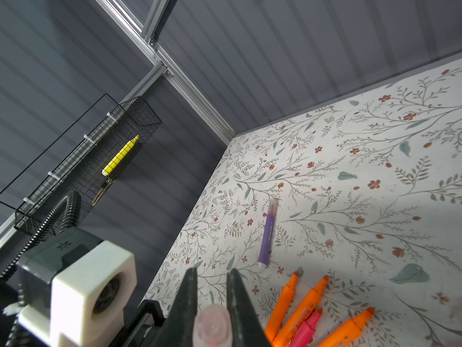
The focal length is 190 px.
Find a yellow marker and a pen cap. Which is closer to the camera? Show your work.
Yellow marker: at (124, 151), depth: about 48.6 cm
Pen cap: at (212, 322), depth: about 6.3 cm
Comparison: 6.3 < 48.6
Closer to the camera: pen cap
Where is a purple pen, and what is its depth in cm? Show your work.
Position in the image: (270, 219)
Opposite edges: (262, 267), (273, 198)
Apparent span = sqrt((273 - 262)^2 + (267 - 198)^2) = 70 px
True span: about 13.3 cm
Depth = focal length * true span / apparent span = 190 * 13.3 / 70 = 36.1 cm
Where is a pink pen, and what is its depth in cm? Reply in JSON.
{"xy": [307, 329], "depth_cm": 24.0}
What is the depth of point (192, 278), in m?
0.076
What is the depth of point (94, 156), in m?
0.579
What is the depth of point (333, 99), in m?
0.497
